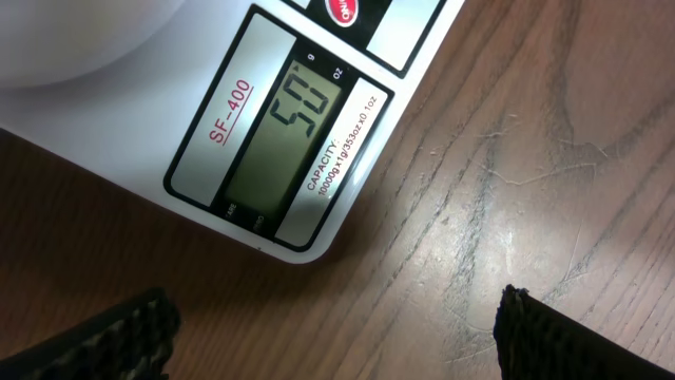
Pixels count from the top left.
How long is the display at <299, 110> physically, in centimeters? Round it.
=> 5
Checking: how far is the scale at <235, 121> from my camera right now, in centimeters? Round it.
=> 12
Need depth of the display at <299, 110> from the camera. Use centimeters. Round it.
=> 12
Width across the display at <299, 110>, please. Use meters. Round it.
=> 0.02
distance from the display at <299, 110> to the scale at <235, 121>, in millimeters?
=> 22
